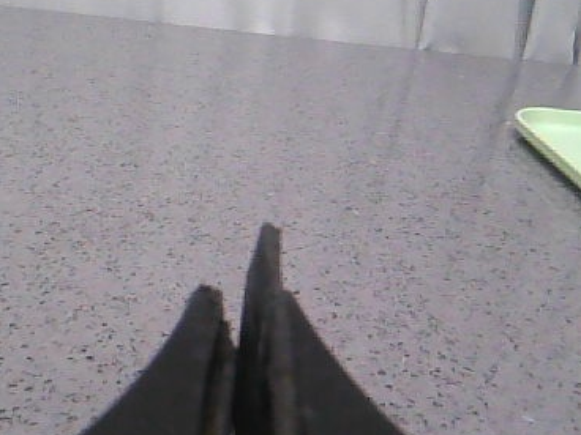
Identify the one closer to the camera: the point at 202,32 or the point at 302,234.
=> the point at 302,234
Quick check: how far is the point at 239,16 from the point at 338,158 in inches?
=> 13 inches
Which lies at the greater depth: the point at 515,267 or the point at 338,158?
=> the point at 338,158
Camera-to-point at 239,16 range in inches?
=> 29 inches
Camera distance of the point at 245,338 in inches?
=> 5 inches
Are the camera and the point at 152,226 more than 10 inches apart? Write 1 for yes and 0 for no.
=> 1
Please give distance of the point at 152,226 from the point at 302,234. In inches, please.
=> 3 inches
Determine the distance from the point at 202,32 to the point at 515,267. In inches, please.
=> 18 inches
